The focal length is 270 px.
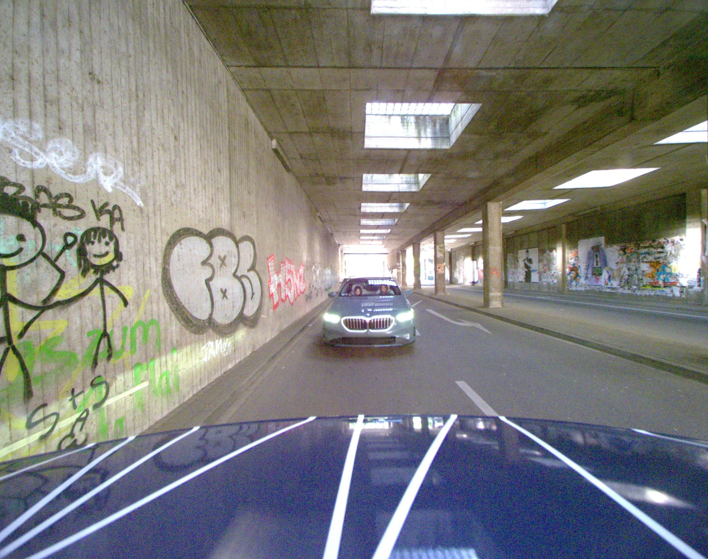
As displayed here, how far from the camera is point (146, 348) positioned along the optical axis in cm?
280

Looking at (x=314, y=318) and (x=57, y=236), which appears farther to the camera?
(x=314, y=318)

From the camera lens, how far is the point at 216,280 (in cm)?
417

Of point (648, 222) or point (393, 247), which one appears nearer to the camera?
point (648, 222)

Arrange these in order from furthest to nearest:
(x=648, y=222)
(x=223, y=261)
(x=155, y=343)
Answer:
(x=648, y=222), (x=223, y=261), (x=155, y=343)

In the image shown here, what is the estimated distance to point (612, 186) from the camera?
10670 millimetres

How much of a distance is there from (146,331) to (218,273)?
59.2 inches

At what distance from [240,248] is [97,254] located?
2812 mm

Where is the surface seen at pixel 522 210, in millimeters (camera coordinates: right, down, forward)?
(9126, -3748, 14603)

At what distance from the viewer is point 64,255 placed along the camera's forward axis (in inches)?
81.0

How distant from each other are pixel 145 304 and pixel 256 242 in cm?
318

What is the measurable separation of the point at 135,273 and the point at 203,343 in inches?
56.0

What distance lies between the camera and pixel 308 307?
11.5 metres

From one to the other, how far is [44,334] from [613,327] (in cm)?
1085

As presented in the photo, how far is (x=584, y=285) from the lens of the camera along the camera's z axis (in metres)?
15.9

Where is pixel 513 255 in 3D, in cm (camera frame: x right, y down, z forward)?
(1384, -207, 2349)

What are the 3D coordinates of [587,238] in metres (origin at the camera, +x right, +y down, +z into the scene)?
(13.67, -2.40, 15.66)

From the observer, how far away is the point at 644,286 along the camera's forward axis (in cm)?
1246

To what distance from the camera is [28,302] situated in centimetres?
183

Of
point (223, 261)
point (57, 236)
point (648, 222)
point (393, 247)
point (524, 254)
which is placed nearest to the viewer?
point (57, 236)

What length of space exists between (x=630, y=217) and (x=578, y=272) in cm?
422

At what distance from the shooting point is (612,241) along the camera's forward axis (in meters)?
14.0

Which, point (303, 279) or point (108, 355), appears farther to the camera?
point (303, 279)
